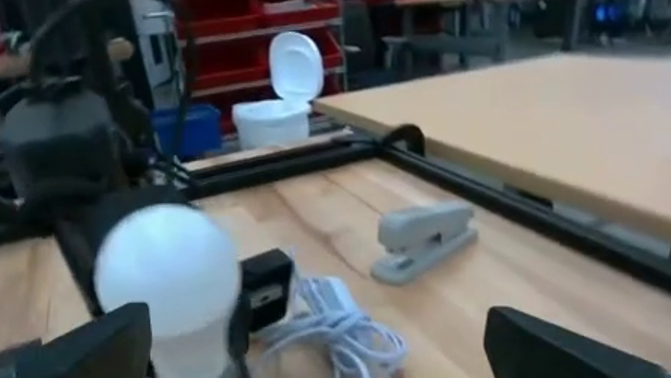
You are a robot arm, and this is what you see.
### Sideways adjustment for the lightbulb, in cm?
About 4.9cm to the left.

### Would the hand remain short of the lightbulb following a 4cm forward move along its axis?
yes

